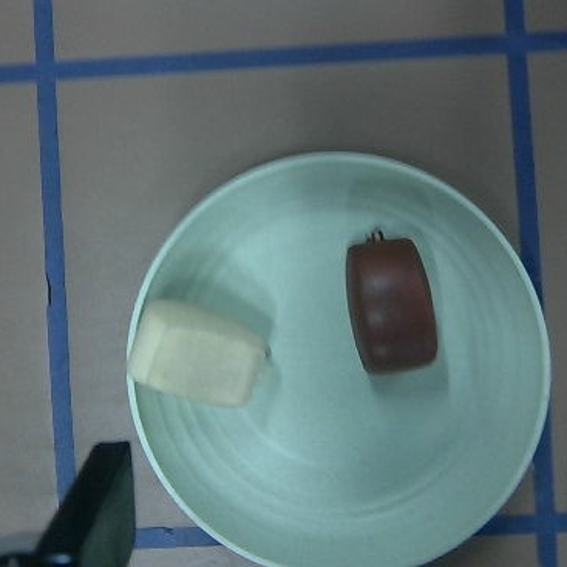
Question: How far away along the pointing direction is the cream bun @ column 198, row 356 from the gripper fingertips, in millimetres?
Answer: 159 mm

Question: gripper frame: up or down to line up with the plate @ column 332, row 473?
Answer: down

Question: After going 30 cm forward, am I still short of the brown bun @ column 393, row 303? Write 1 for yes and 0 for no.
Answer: 0

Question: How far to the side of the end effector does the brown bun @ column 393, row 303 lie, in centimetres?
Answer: 3.3 cm right

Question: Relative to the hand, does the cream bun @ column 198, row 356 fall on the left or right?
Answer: left

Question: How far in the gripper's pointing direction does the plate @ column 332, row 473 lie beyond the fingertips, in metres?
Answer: 0.192 m

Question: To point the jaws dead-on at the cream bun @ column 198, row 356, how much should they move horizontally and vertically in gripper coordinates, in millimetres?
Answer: 54 mm left, 30 mm down

